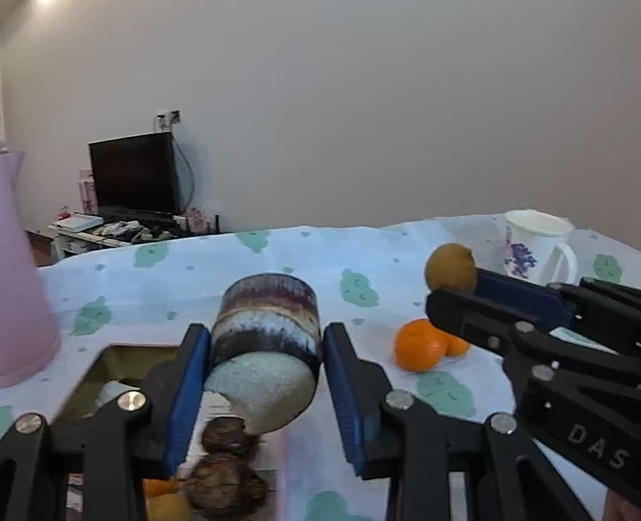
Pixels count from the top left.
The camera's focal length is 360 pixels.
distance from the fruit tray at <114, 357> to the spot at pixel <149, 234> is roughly 1586 millimeters
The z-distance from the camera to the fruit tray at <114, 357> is 248 millimeters.
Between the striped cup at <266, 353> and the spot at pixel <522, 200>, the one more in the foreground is the striped cup at <266, 353>.
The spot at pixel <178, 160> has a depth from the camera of 1731 millimeters.
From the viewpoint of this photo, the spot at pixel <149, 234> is 1656 millimeters away.
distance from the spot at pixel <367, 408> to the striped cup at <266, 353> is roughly 34 millimeters
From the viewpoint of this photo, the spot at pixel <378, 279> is 446 millimeters away.
